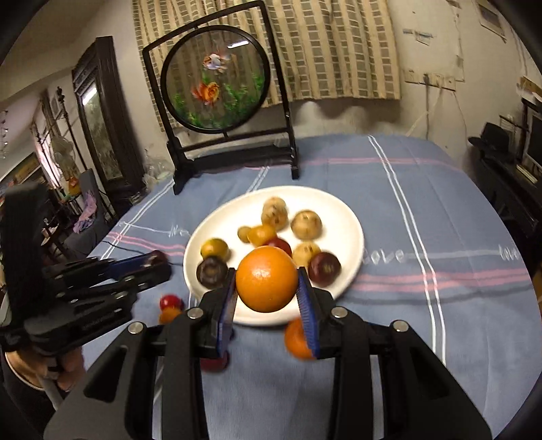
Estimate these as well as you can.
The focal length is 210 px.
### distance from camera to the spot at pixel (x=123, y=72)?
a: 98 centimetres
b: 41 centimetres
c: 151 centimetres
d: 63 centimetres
a

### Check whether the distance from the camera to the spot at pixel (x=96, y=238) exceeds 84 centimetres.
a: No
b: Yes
b

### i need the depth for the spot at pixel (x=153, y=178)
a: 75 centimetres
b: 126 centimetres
b

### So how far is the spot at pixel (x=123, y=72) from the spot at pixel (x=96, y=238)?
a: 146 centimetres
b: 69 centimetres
a

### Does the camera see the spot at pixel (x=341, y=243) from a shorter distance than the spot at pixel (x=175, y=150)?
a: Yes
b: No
a

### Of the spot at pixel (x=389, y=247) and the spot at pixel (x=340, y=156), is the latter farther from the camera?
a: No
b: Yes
b

